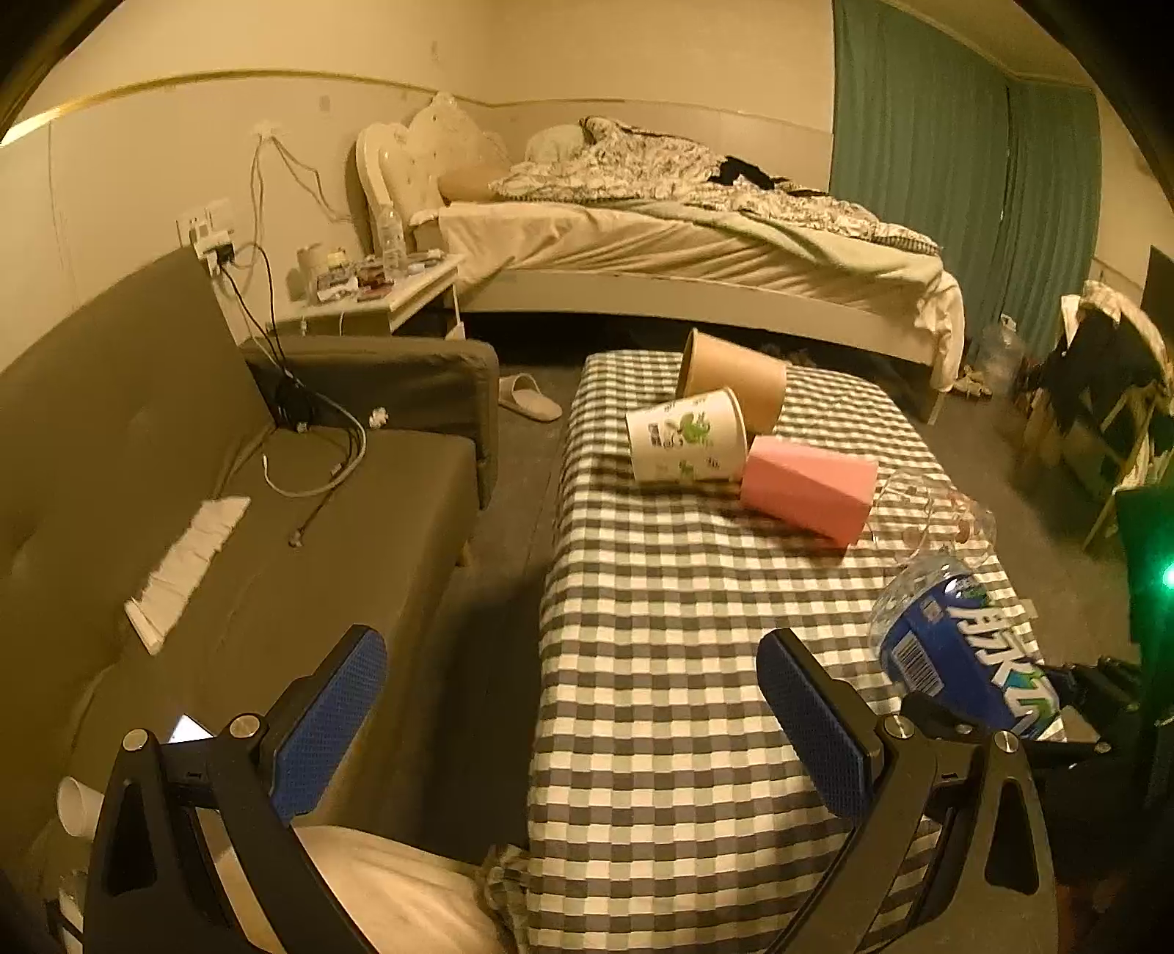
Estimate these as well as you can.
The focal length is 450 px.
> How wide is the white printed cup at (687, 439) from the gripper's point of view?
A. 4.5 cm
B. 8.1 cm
B.
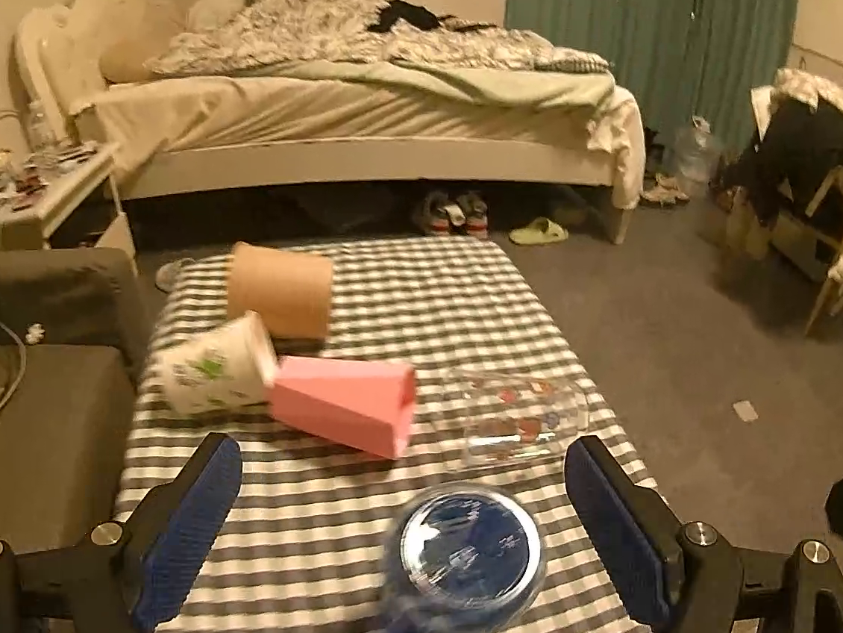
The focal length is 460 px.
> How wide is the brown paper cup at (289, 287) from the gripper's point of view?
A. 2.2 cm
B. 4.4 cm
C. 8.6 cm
C.
